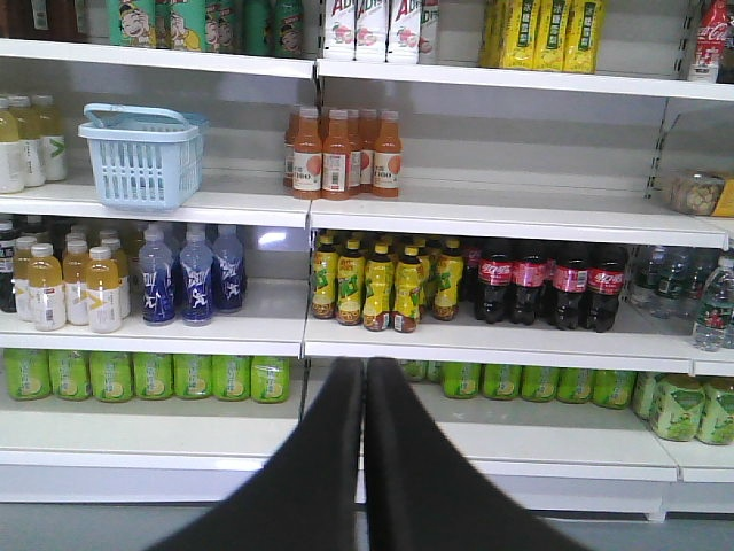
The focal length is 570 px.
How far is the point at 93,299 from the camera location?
1.21m

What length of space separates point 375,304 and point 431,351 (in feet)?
0.55

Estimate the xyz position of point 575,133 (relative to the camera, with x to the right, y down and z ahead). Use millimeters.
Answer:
(548, -325, 1482)

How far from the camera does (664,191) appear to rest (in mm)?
1441

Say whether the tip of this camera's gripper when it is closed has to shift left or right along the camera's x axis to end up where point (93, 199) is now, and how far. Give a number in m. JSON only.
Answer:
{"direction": "left", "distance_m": 0.548}

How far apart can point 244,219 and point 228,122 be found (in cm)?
40.2

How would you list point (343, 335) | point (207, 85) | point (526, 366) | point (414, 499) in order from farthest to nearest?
point (526, 366) > point (207, 85) > point (343, 335) > point (414, 499)

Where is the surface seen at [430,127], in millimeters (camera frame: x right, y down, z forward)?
(171, -339, 1471)

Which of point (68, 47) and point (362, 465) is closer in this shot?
point (362, 465)

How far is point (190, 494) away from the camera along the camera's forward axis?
4.369ft

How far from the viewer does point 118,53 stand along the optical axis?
1039 mm

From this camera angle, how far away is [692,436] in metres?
1.43

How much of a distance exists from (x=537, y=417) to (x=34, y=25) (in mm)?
1499

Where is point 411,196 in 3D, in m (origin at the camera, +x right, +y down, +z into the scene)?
(0.112, -0.149, 1.369)

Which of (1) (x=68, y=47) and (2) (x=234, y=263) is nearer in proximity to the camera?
(1) (x=68, y=47)

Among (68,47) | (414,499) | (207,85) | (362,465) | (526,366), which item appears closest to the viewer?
(414,499)

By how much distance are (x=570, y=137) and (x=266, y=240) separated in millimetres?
854

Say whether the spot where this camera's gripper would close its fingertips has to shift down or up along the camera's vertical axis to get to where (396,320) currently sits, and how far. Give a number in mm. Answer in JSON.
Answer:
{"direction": "down", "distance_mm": 116}

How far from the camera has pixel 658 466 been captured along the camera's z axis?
1336mm

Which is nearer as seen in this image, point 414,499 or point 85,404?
point 414,499

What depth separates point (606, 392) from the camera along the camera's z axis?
1.52 meters

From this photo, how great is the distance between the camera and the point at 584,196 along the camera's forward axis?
4.903 ft

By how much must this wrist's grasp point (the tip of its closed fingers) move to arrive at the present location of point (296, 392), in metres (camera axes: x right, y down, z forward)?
(-0.185, 0.332, 1.419)

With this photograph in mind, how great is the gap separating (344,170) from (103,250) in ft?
1.77

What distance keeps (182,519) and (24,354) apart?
21.17 inches

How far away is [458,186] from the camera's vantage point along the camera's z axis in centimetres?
151.6

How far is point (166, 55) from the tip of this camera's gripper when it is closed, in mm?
1072
